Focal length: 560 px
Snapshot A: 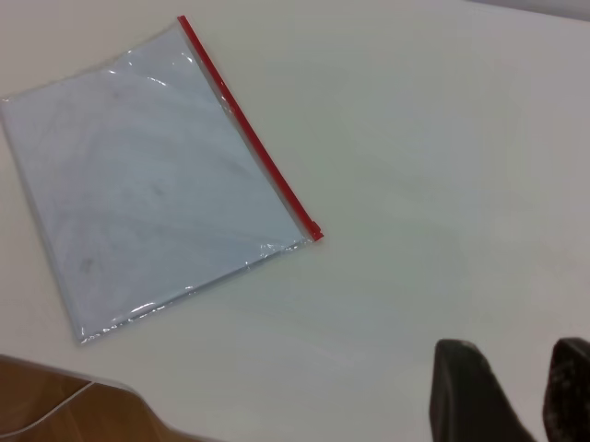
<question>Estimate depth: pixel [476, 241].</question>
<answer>around 21.0 inches</answer>
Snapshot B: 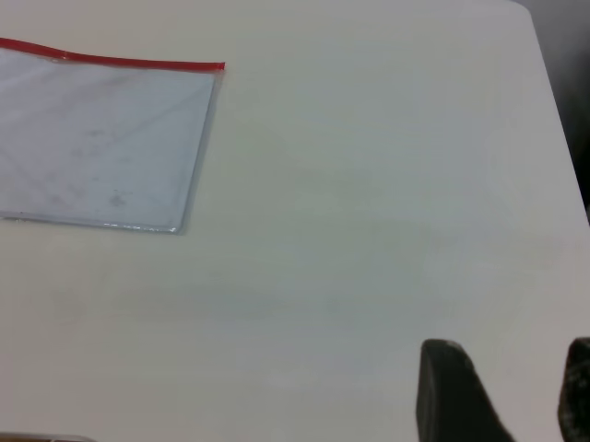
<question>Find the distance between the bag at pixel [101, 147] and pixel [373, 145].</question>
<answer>around 11.2 inches</answer>
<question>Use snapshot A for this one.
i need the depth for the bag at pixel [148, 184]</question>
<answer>around 22.1 inches</answer>
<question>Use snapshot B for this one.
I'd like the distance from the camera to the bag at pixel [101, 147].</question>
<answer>around 23.2 inches</answer>
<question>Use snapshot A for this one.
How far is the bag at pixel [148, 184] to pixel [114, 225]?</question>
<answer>around 2.1 inches</answer>
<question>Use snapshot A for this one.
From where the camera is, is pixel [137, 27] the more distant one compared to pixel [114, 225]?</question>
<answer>yes</answer>
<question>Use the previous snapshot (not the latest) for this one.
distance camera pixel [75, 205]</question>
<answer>around 21.6 inches</answer>
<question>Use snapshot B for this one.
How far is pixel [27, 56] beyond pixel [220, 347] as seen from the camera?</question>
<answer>around 6.9 inches</answer>
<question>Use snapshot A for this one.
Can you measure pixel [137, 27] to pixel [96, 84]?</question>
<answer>around 3.8 inches</answer>
